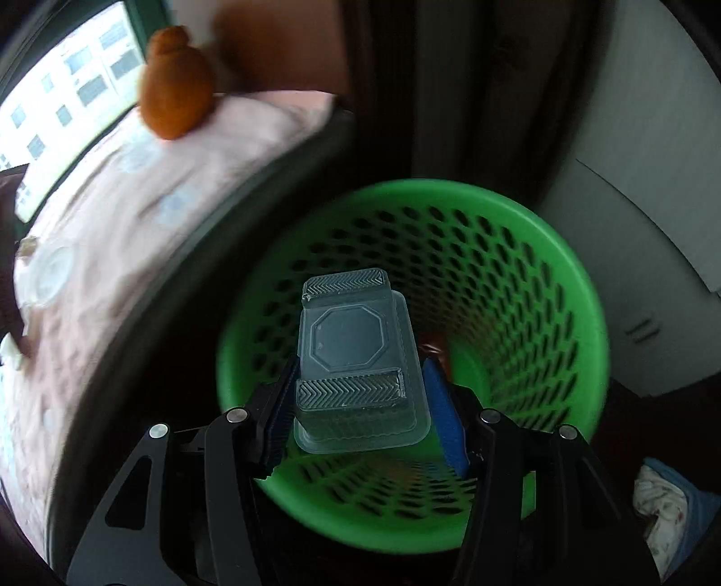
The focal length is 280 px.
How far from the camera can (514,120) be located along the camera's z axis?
0.367 meters

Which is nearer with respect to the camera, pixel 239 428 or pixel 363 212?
pixel 239 428

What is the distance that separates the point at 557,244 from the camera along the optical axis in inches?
6.65

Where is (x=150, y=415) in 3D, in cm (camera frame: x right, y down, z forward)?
(-18.5, 10.8, 17.1)

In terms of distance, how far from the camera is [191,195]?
0.171 m

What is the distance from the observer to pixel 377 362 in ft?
0.347

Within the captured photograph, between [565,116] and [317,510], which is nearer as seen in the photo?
[317,510]

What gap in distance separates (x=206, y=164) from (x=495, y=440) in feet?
0.836

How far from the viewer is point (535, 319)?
0.211 meters

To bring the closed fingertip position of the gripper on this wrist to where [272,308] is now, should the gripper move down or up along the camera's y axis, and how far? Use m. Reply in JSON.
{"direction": "up", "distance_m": 0.023}

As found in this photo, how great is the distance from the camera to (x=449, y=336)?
0.381 m

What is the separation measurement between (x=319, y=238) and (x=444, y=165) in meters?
0.396

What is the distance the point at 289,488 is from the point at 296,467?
2.3cm

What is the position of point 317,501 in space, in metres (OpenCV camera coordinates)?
(-0.026, 0.117, 0.122)

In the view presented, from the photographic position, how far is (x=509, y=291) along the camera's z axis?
0.242m

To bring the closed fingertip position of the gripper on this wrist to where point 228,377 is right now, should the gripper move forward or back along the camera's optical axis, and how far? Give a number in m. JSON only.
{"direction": "forward", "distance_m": 0.035}

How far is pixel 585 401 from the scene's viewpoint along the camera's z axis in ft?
0.380

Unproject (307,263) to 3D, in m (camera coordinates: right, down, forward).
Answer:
(-0.050, -0.025, 0.245)

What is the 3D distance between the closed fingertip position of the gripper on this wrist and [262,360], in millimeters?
108

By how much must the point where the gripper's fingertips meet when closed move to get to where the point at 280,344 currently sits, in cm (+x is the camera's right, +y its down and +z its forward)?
(-7.2, 0.8, 9.9)

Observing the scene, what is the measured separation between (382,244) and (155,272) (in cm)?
20.4

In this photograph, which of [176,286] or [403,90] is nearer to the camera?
[176,286]

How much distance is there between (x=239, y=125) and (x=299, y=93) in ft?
0.208

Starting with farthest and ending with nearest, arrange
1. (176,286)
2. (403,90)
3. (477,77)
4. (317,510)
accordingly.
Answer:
1. (477,77)
2. (403,90)
3. (176,286)
4. (317,510)

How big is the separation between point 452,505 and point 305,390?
0.124m

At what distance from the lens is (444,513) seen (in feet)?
0.392

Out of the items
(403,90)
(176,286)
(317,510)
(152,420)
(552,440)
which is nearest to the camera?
(552,440)
